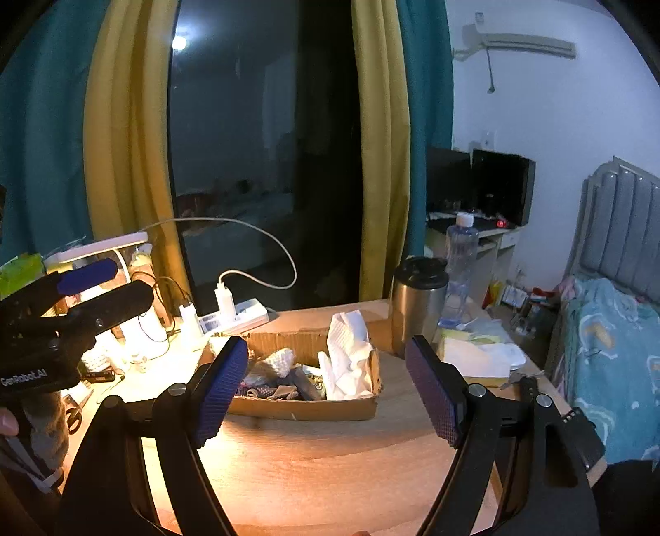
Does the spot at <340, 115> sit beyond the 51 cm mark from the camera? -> Yes.
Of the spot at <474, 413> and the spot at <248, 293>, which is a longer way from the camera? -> The spot at <248, 293>.
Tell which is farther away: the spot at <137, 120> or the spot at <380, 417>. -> The spot at <137, 120>.
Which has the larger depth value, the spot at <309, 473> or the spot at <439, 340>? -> The spot at <439, 340>.
